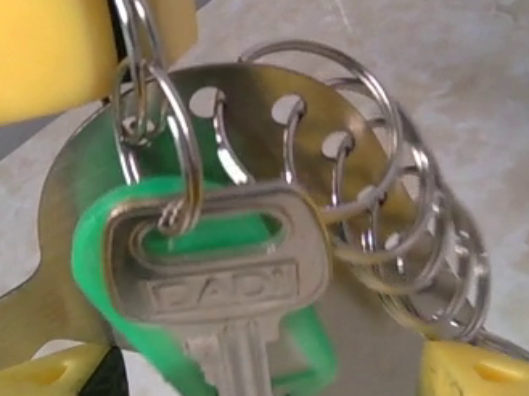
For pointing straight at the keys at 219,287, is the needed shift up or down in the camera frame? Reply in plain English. Up, in the image.
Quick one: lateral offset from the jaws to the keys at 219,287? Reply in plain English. Close to 0.7 cm to the left.
